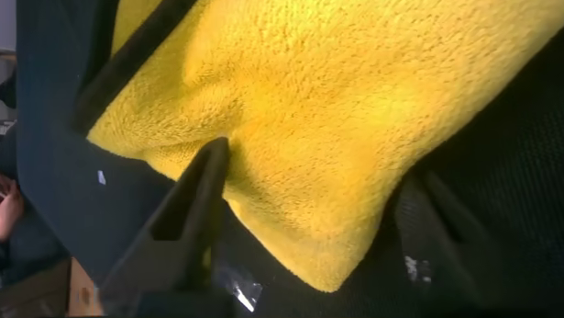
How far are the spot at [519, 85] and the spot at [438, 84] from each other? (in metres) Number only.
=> 0.044
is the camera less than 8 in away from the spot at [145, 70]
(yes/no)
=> Yes
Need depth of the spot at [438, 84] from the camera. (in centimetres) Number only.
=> 8.9
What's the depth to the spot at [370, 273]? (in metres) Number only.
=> 0.147
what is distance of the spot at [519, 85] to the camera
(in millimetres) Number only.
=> 108
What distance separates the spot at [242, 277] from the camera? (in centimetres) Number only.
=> 19.7
